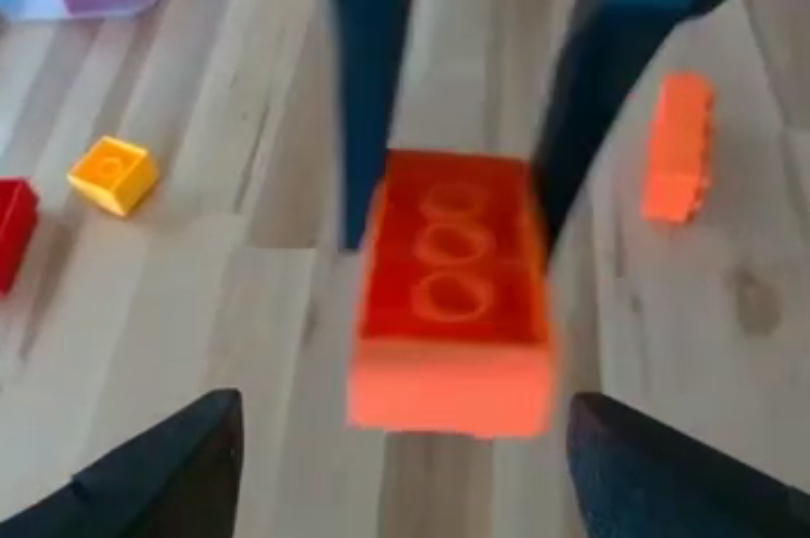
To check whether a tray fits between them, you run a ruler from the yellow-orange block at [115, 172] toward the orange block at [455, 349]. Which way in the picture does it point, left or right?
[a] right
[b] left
a
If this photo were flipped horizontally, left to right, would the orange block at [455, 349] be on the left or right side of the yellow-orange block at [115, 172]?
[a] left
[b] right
a
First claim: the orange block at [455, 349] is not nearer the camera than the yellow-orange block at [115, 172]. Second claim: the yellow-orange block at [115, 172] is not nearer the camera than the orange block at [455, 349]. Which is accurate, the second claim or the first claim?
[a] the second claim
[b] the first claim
a
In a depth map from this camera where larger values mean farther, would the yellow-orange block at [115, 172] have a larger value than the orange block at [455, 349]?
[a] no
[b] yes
b
